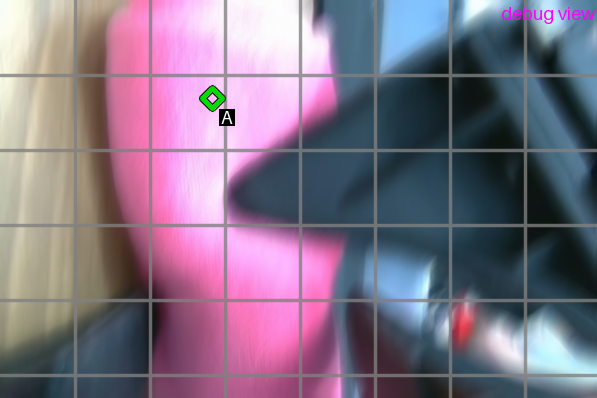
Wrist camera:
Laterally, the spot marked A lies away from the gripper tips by 1 cm left.
